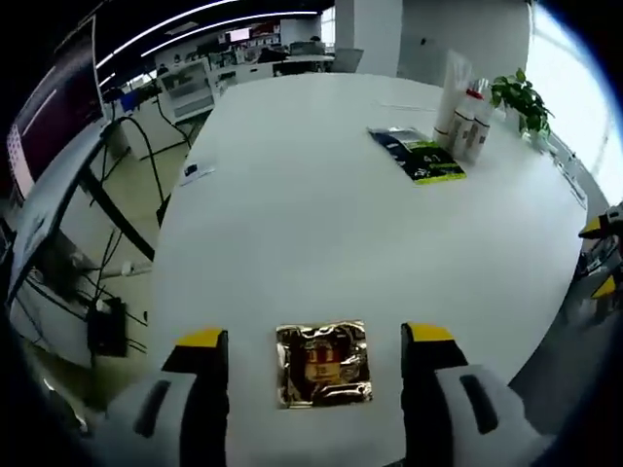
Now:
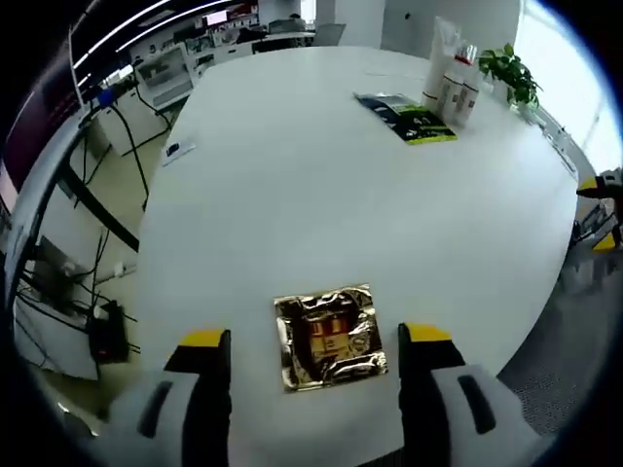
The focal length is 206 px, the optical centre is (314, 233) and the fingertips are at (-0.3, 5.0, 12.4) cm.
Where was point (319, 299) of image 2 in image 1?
[317, 330]
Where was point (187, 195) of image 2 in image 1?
[203, 218]
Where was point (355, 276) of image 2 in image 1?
[351, 311]
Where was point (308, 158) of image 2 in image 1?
[319, 193]
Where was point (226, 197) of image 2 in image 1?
[240, 225]
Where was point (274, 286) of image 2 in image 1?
[277, 314]
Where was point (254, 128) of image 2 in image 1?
[271, 158]
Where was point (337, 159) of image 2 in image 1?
[346, 196]
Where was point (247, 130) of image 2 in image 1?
[264, 159]
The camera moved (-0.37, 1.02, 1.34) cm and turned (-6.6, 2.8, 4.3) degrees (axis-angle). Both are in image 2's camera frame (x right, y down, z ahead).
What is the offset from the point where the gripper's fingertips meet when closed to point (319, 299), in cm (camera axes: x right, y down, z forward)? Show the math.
Match in image 1: (317, 330)
Lens distortion: small
Corrected for the turn = (317, 330) rotated by (6.6, -2.8, -4.3) degrees = (313, 302)
Disparity in x = 313 - 319 = -6 px, too small to triangulate
Depth ≈ 13.0 cm
Right of the camera = (x - centre x) · depth / focal length = (319 - 314) · 13.0 / 206 = 0.3 cm
Down from the camera = (y - centre y) · depth / focal length = (299 - 233) · 13.0 / 206 = 4.2 cm
Offset = (right, down, depth) - fingertips = (0.3, 4.2, 13.0) - (-0.3, 5.0, 12.4) = (0.6, -0.8, 0.6) cm
Is that point where the fingertips would close? maybe
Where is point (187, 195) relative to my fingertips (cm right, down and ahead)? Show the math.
Match in image 1: (203, 218)
Lens distortion: too large to triangulate
Depth ≈ 18.2 cm
Right of the camera ≈ -13.3 cm
Down from the camera ≈ -4.0 cm
Offset = (right, down, depth) - fingertips = (-13.3, -4.0, 18.2) - (-0.3, 5.0, 12.4) = (-13.0, -9.0, 5.8) cm
Is that point where the fingertips would close? no
